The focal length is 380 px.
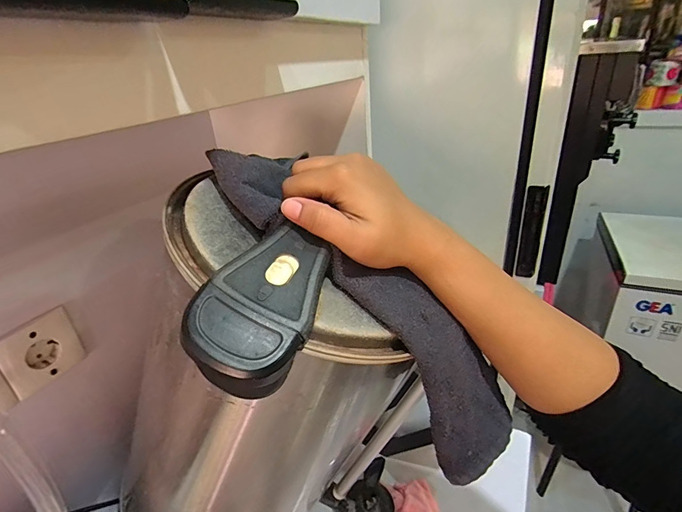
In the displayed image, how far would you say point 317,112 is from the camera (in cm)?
58.3

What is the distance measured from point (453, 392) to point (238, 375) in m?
0.16

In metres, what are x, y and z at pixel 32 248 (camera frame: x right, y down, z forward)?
(-0.411, -0.010, 0.507)

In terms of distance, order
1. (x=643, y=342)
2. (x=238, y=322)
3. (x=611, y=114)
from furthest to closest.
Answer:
(x=643, y=342)
(x=611, y=114)
(x=238, y=322)

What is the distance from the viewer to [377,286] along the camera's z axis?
27.6cm

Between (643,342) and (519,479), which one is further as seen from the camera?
(643,342)

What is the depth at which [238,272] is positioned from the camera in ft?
0.77

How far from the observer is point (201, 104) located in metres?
0.29

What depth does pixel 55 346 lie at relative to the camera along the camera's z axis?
0.50 metres

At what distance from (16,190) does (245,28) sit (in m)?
0.40

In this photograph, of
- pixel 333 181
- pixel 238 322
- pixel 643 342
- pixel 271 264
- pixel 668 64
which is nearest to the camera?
pixel 238 322

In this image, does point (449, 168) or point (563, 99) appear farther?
point (449, 168)

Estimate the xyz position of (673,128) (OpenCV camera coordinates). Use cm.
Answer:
(136.8, -52.5, 157.0)

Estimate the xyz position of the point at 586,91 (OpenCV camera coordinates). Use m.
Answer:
(0.690, -0.462, 1.070)

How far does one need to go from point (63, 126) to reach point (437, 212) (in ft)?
2.25

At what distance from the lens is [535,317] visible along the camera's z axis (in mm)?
291

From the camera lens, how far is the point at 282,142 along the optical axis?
2.100 ft

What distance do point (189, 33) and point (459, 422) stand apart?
34.4cm

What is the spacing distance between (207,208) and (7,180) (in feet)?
1.26

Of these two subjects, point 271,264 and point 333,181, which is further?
point 333,181

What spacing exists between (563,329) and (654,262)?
125.1cm

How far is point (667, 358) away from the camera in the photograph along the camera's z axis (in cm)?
133.0

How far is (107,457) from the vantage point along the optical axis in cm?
59.5
